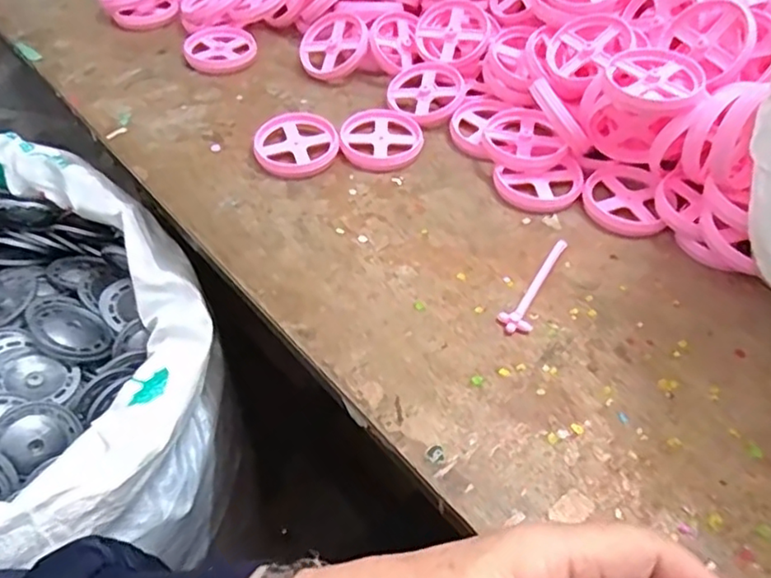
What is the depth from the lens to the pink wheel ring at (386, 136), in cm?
49.4
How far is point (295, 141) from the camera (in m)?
0.480
